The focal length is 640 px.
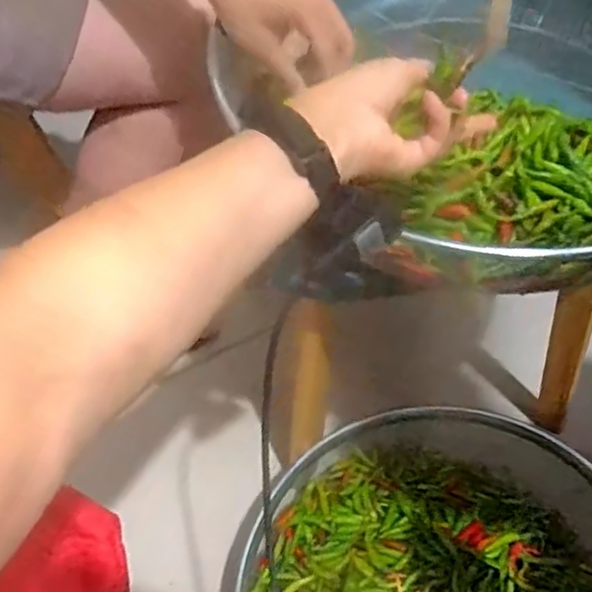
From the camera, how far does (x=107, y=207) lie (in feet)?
1.105

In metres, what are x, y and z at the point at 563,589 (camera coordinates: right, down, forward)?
(0.333, 0.366, 0.740)

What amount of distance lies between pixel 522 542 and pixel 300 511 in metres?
0.295

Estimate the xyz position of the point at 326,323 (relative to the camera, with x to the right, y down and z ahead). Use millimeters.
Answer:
(53, 48, 1070)

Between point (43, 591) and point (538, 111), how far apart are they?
0.613 meters

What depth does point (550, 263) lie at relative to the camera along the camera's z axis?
1.716 feet

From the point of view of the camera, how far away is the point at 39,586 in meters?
0.443

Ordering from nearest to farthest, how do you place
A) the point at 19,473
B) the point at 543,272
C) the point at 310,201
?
1. the point at 19,473
2. the point at 310,201
3. the point at 543,272

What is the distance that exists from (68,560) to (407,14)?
718 mm

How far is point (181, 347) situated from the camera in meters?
0.346

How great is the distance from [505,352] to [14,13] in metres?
0.859

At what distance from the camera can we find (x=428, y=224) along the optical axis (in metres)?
0.577

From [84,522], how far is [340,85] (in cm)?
34.9

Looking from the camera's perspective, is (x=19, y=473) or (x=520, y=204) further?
(x=520, y=204)

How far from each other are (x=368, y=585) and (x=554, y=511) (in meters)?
0.340

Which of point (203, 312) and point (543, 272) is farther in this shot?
point (543, 272)

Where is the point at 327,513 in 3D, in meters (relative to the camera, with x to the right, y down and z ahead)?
(0.041, 0.282, 0.811)

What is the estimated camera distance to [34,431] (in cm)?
27.0

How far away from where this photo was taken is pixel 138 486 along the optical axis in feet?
3.048

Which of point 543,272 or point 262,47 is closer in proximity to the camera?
point 543,272

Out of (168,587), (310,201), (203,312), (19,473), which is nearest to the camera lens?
(19,473)

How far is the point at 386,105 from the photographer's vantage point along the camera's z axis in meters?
0.445

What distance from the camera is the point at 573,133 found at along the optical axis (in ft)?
2.083
